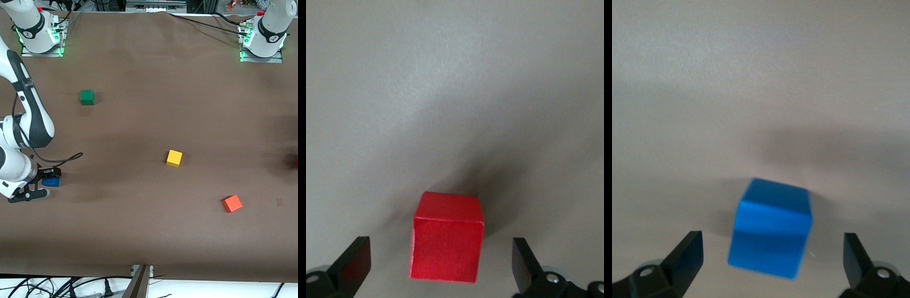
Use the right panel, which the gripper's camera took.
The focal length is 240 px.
How wide does the blue block located at (770, 236) measure? Measure in meters. No need to be exact.
0.05
Camera distance of the blue block located at (770, 236)? Measure in meters. No need to be exact.
0.16
